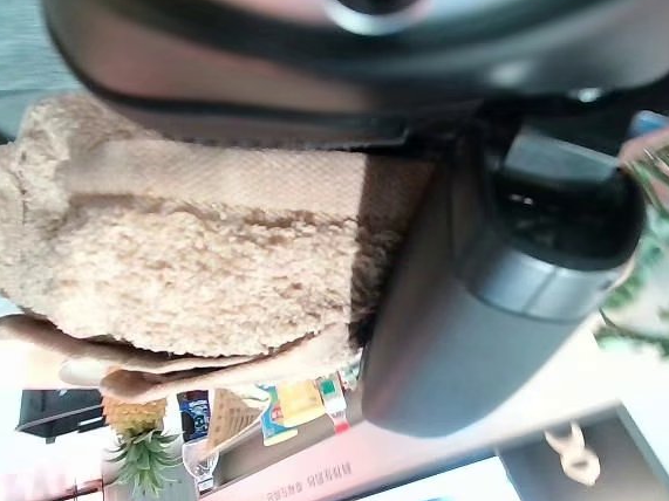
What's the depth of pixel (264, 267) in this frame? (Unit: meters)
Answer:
~0.074 m
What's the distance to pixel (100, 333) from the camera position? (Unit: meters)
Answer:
~0.084 m
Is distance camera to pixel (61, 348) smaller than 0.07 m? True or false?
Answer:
False
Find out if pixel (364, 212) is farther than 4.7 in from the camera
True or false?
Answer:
False
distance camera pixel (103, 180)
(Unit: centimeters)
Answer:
~7.7 cm
